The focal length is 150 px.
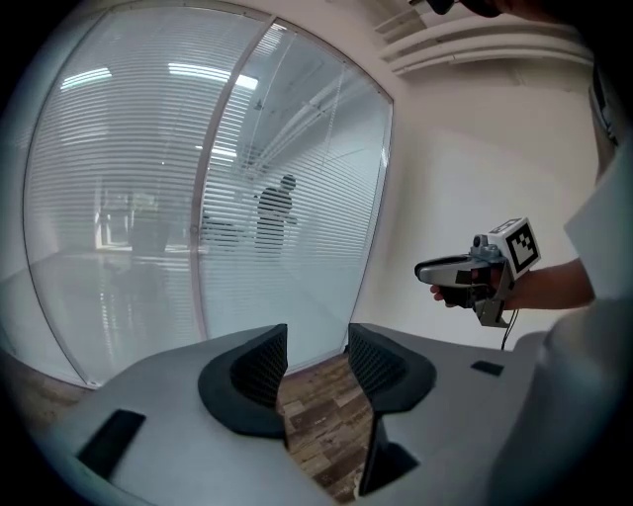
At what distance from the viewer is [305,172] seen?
0.740 m

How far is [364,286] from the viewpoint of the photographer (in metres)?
1.270

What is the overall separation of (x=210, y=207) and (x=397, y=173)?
134.6 cm

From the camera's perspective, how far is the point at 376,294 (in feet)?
3.977

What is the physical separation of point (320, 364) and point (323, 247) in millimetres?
1122

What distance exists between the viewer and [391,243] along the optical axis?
1.151m

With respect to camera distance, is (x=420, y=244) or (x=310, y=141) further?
(x=420, y=244)

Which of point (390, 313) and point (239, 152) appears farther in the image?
point (390, 313)

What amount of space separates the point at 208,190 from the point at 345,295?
113.0 cm

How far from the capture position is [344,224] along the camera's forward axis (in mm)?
979

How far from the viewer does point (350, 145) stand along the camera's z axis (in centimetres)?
83.7

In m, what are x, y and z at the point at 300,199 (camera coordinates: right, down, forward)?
(-0.091, -0.284, 0.767)

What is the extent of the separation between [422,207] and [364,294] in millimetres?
881

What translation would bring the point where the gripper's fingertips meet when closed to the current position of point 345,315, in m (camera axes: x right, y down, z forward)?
(0.243, 0.513, 1.143)

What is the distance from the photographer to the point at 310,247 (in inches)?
34.51

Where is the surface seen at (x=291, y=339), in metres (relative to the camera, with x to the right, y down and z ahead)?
(-0.186, 0.624, 0.968)

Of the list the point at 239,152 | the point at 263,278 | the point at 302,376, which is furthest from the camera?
the point at 302,376

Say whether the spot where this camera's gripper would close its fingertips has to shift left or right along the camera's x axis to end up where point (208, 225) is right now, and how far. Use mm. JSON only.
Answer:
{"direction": "left", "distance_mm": 486}

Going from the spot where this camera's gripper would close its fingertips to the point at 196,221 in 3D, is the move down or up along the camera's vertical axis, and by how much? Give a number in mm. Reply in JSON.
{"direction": "up", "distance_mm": 177}

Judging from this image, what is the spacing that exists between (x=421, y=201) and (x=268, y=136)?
1.155m

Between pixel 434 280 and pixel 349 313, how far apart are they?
1.216 m

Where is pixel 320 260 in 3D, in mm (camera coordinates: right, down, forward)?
(23, 53, 944)

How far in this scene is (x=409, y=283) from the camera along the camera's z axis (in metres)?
1.068

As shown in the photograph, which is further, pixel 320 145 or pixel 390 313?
pixel 390 313

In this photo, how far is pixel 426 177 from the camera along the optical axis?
973 millimetres

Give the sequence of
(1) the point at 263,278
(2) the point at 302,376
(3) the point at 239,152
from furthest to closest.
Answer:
(2) the point at 302,376 → (1) the point at 263,278 → (3) the point at 239,152

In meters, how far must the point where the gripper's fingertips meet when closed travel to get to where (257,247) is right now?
0.678
